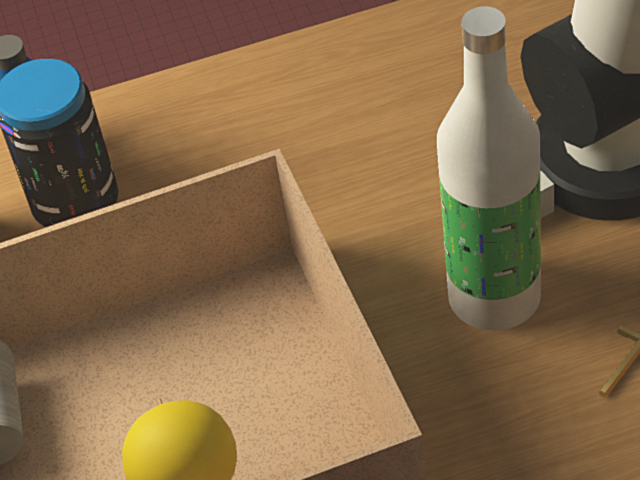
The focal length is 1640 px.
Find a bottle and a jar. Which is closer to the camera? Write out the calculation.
Bottle: pixel (490, 186), depth: about 119.8 cm
Jar: pixel (55, 141), depth: about 135.7 cm
Depths: 119.8 < 135.7
Answer: bottle
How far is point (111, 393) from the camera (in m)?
1.33
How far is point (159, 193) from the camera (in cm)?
130.2
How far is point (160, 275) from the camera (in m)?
1.37
